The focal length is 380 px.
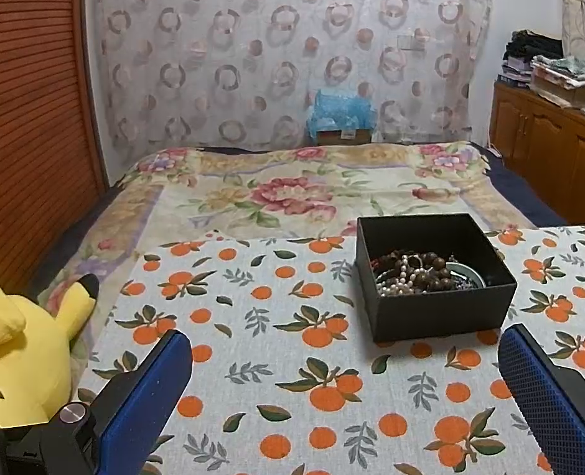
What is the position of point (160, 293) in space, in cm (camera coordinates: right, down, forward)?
(-14.5, 6.1, 39.8)

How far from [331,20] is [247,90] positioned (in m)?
0.617

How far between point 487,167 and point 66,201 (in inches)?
59.60

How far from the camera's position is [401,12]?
71.56 inches

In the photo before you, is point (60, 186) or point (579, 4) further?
point (579, 4)

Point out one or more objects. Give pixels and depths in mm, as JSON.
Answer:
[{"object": "jewelry", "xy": [417, 273], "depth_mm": 338}, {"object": "orange-print cloth", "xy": [322, 422], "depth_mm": 262}, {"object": "black box", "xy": [434, 316], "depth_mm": 306}]

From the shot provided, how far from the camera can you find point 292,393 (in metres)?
0.286

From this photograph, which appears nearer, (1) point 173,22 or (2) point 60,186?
(2) point 60,186

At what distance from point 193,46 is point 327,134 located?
3.003ft

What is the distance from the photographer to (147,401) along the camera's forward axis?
0.087 meters

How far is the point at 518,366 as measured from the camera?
0.297 ft

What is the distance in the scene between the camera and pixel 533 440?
8.54 inches

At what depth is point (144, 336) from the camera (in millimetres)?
345

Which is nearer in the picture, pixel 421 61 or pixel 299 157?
pixel 299 157

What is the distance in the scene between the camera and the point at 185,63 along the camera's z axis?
1.945 meters

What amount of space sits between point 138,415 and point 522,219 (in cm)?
119.2

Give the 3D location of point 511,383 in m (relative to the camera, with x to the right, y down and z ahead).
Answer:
(0.063, 0.044, 0.094)

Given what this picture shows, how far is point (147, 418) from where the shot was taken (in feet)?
0.278
